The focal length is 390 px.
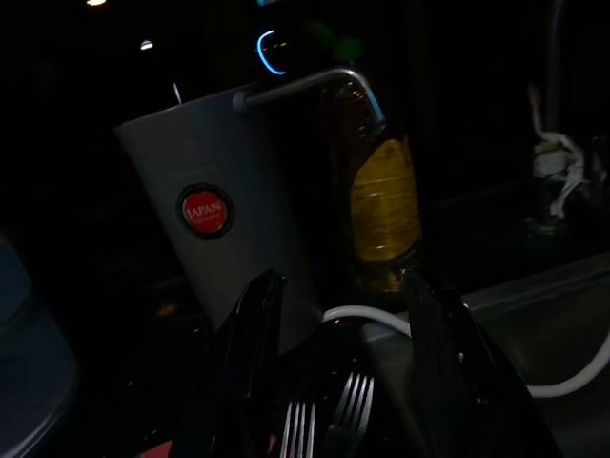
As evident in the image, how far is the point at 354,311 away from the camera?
39.6 centimetres

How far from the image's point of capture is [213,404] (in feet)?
0.22

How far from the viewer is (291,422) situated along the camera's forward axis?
26.1cm

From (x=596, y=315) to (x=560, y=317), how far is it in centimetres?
4.2

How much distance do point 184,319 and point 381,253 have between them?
24.4 cm

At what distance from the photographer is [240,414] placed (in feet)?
0.21

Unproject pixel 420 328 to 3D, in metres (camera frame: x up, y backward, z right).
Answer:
(-0.023, -0.091, 0.026)

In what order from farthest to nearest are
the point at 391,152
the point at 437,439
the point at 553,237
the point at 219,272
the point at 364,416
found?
the point at 553,237
the point at 391,152
the point at 219,272
the point at 364,416
the point at 437,439

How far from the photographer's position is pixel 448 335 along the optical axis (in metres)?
0.08

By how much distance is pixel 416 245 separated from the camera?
429 millimetres

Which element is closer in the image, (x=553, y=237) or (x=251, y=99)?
(x=251, y=99)

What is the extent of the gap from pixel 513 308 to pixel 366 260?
6.37 inches

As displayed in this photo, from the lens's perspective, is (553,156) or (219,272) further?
(553,156)

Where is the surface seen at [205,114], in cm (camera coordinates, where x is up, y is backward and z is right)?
(8.4, -28.5, -7.6)

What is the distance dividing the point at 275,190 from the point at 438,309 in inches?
10.06

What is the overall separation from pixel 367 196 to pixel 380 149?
0.168 feet

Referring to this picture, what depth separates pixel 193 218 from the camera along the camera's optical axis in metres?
0.31

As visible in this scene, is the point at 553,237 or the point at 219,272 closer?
the point at 219,272

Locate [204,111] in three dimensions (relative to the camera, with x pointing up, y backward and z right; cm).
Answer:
(8.6, -28.5, -7.6)

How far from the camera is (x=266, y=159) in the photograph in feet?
1.04

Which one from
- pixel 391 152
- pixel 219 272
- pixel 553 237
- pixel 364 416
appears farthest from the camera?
pixel 553 237

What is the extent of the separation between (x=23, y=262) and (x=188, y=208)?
202 millimetres

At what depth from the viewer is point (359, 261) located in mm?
430
